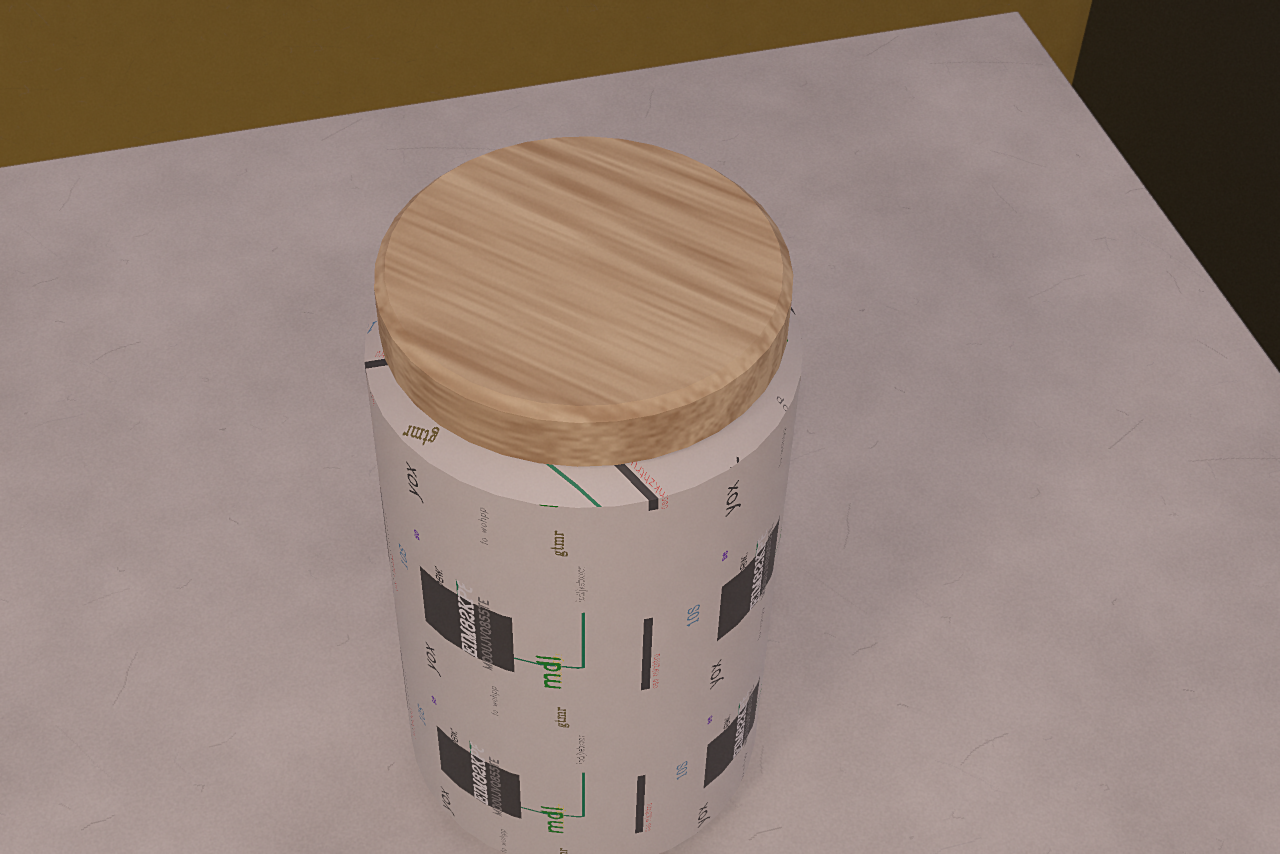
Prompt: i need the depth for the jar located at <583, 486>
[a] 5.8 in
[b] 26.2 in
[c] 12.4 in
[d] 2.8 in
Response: [c] 12.4 in

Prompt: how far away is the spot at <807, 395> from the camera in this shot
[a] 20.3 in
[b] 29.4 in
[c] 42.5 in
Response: [a] 20.3 in

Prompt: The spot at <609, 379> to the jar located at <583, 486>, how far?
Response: 0.8 in

